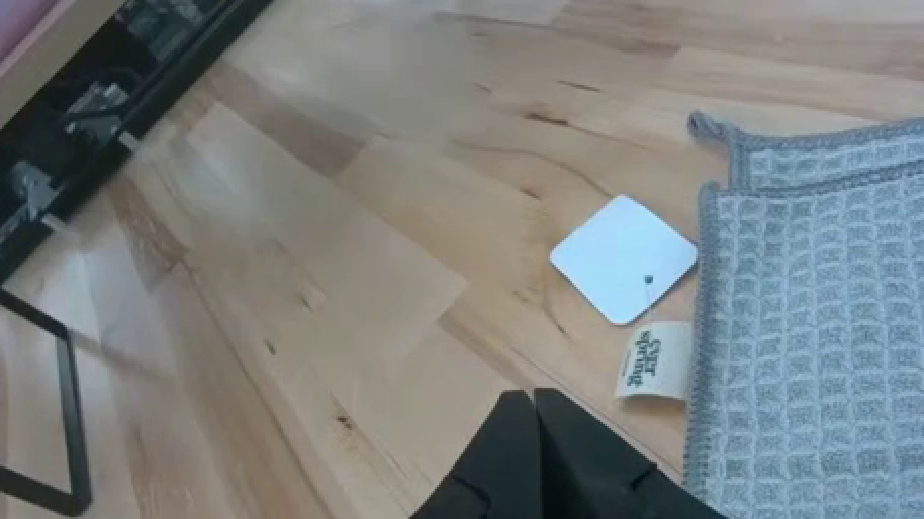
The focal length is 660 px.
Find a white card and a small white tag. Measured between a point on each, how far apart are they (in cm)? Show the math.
White card: at (623, 249), depth ~ 22.4 cm
Small white tag: at (660, 348), depth ~ 18.9 cm
Offset in the image plane ~ 3.1 cm
Depth offset = 22.4 - 18.9 = 3.5 cm
Straight-line distance = sqrt(offset in the image plane**2 + depth offset**2) = sqrt(3.1**2 + 3.5**2) = 4.7 cm
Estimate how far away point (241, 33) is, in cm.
66.5
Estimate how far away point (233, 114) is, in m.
0.537
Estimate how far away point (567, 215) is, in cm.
25.1
